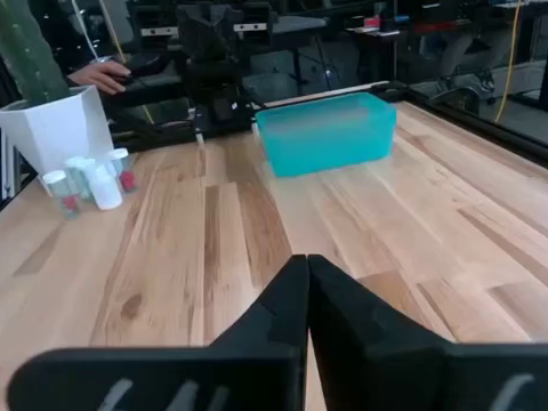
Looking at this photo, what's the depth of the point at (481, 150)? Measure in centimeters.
Close to 48.6 centimeters.
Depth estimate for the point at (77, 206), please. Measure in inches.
Maybe 19.6 inches.
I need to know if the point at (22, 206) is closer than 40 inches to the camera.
Yes
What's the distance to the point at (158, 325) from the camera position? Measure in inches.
11.6 inches from the camera.
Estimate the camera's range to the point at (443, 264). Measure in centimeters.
Its depth is about 31.0 centimeters.
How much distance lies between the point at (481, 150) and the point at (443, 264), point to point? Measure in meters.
I get 0.252 meters.
